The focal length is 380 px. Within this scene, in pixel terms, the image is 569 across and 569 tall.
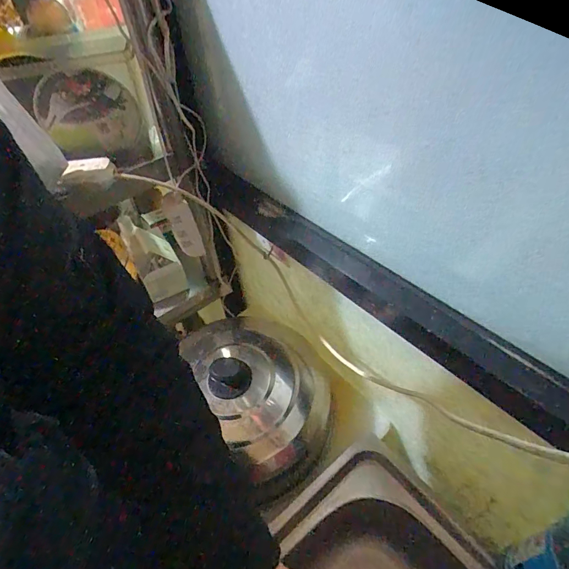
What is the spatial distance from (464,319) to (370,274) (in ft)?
0.391

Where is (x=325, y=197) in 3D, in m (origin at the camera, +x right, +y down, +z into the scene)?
(0.054, -0.115, 0.507)

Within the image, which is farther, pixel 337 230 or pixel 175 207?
pixel 175 207

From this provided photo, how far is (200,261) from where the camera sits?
765mm

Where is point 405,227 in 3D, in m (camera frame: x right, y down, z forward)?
(0.134, -0.063, 0.421)

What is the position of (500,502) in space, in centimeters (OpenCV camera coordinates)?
(31.9, 32.1, 56.4)

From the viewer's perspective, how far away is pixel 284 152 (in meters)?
0.564

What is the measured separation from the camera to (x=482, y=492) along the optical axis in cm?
58.4

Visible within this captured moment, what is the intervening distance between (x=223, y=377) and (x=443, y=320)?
0.348 metres

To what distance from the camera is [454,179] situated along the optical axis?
13.61 inches

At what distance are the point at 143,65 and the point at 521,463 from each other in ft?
2.342

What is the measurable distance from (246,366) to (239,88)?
16.05 inches

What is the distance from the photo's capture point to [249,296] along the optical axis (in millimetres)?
907

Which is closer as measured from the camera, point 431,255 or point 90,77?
point 431,255

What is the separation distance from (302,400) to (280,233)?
0.989ft

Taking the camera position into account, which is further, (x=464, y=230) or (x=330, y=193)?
(x=330, y=193)

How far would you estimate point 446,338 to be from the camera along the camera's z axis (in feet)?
1.335

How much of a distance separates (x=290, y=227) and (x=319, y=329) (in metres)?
0.231

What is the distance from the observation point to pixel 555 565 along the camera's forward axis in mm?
374

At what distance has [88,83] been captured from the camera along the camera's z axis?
0.508m

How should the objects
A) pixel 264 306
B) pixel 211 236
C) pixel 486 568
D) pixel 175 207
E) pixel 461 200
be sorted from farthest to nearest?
pixel 264 306 > pixel 211 236 > pixel 175 207 > pixel 486 568 > pixel 461 200

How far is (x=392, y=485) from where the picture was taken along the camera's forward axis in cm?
54.4

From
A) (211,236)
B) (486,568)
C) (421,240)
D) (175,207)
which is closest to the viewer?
(421,240)
